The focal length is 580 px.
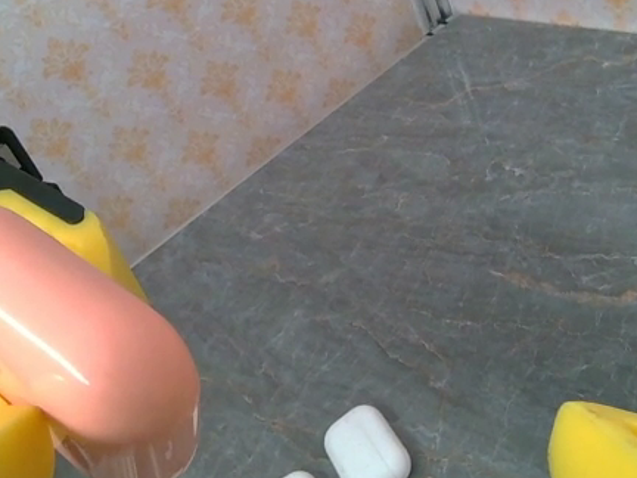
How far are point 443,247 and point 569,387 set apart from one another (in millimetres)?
162

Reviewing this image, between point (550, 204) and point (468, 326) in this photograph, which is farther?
point (550, 204)

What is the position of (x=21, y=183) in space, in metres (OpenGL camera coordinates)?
(-0.077, 0.014, -0.147)

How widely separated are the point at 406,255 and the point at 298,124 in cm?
38.3

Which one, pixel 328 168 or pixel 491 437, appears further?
pixel 328 168

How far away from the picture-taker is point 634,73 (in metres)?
0.54

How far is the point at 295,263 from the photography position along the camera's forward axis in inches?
22.15

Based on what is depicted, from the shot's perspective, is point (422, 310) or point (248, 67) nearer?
point (422, 310)

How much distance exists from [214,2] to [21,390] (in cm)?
68.8

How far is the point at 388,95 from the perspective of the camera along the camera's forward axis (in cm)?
71.4

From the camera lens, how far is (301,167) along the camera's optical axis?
681 mm

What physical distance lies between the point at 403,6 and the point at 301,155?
1.023ft

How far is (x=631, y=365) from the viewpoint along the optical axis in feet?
1.17

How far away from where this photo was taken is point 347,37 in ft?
2.66

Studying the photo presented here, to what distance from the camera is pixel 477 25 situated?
74.5 cm

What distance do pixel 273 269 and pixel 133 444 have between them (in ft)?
1.58

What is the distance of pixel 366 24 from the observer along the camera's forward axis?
817 mm

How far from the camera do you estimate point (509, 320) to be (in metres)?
0.41

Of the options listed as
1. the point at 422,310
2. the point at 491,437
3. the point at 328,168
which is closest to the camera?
the point at 491,437

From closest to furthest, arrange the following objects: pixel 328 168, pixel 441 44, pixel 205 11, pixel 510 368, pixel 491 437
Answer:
pixel 491 437, pixel 510 368, pixel 328 168, pixel 205 11, pixel 441 44

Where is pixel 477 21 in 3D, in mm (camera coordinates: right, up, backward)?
(210, 288, -755)

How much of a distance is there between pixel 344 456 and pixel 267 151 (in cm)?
52.2

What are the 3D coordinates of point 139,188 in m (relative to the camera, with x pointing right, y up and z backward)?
(-0.234, 0.067, -0.744)
